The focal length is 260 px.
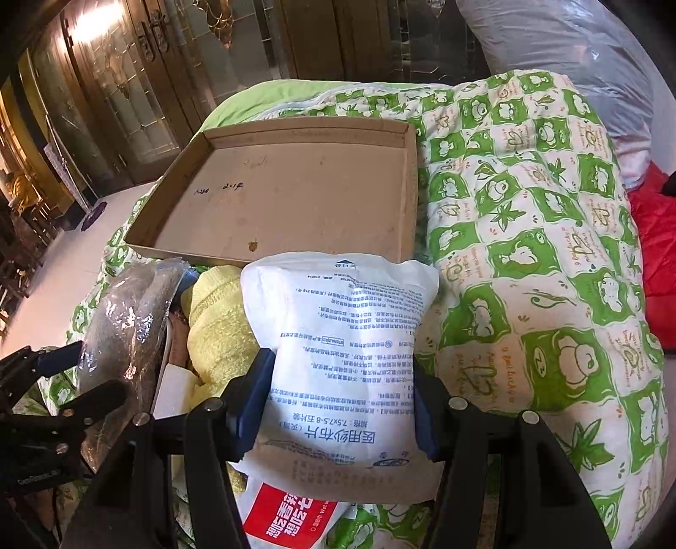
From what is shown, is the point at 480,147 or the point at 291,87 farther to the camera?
the point at 291,87

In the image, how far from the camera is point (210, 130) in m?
0.297

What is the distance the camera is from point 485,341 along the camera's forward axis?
114 mm

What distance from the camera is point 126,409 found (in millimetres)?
115

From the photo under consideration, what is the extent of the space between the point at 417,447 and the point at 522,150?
246 mm

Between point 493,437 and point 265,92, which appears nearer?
point 493,437

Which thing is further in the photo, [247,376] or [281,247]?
[281,247]

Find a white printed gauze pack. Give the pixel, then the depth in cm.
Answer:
[347,355], 10.5 cm

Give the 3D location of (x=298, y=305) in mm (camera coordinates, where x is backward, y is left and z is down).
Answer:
(-120, 17, 9)

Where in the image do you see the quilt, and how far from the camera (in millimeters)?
[528,254], 120 millimeters

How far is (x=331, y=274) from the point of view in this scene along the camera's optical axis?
134mm

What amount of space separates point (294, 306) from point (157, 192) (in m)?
0.272

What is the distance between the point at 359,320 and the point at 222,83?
4.239 ft

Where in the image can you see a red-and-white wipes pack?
(292, 520)

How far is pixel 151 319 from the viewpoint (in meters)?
0.156

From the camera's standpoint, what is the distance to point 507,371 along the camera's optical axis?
0.308 feet

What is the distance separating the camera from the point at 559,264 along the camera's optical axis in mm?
105

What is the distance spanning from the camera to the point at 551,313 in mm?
91

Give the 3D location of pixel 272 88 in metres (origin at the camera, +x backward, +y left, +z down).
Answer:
(-0.344, 0.107, -0.338)

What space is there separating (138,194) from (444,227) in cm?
194.1
